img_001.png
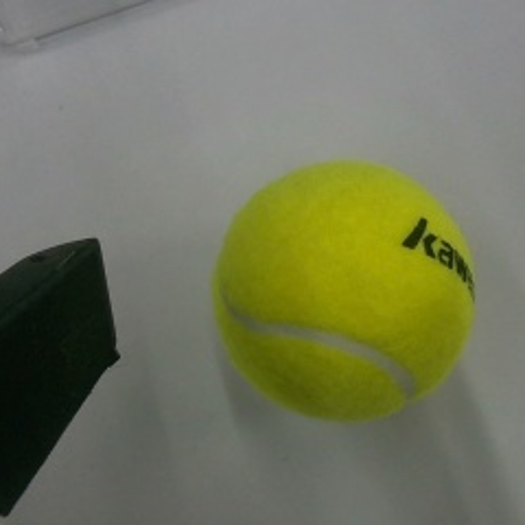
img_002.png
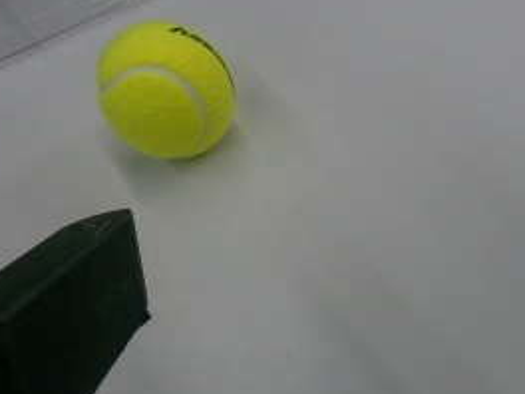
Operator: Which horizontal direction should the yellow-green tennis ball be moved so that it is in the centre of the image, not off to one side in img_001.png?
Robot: left
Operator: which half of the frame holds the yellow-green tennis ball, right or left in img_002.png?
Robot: left
